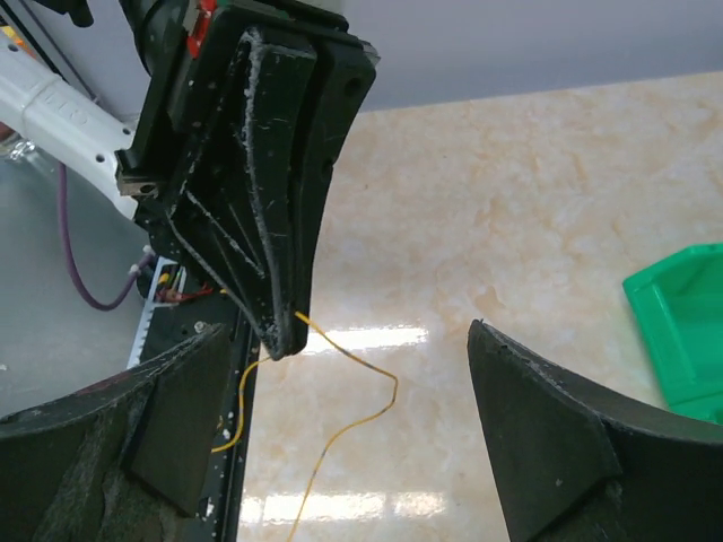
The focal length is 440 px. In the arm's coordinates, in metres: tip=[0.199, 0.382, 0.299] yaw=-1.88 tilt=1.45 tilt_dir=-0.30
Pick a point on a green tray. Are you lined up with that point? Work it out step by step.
Green tray: pixel (676, 294)
Where the gripper would land if it went straight down: (391, 473)
Offset right in the image ≈ 0.282 m
Offset up in the image ≈ 0.148 m
Image right, in the arm's axes = (cos(yaw), sin(yaw)) = (cos(-1.88), sin(-1.88)) = (-0.304, -0.953)
Image up, in the arm's axes = (-sin(yaw), cos(yaw)) = (0.953, -0.304)
Move = offset right × image right + offset up × image up = 0.282 × (-0.304, -0.953) + 0.148 × (0.953, -0.304) = (0.055, -0.314) m
Goal = tip + move = (0.199, 0.382) + (0.055, -0.314) = (0.254, 0.068) m
Length of the move = √(0.055² + (-0.314)²) = 0.319 m
Lined up (within 0.02 m)? 0.319 ≥ 0.02, so no
